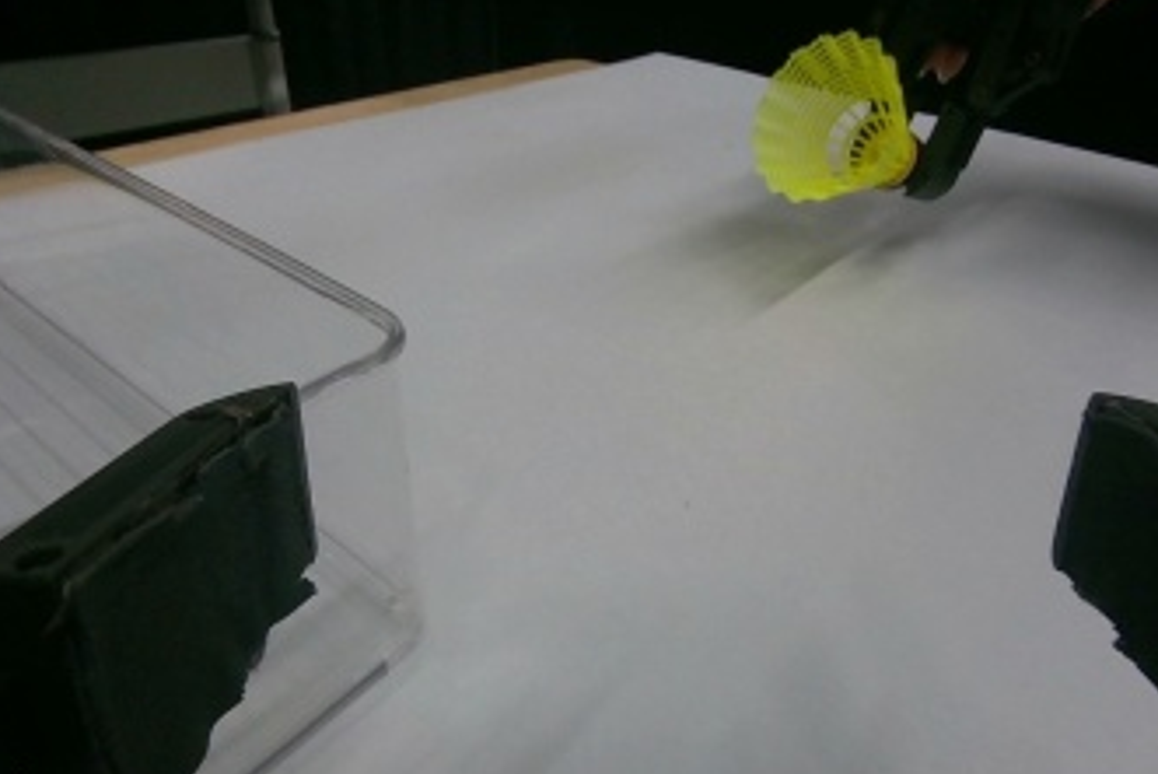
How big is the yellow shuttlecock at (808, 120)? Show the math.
Real span ≈ 5.8 cm
Edge pixels: (753, 131), (900, 102)
Span in pixels = √((900 - 753)² + (131 - 102)²) = 150 px
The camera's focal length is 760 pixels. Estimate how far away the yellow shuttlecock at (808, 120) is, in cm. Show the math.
Depth = focal length × real span / span in pixels = 760 × 5.8 / 150 = 29.4 cm
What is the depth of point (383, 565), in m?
0.149
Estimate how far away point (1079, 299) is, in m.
0.342
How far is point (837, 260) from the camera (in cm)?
35.4
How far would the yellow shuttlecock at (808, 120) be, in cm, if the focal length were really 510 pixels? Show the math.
Depth = focal length × real span / span in pixels = 510 × 5.8 / 150 = 19.7 cm
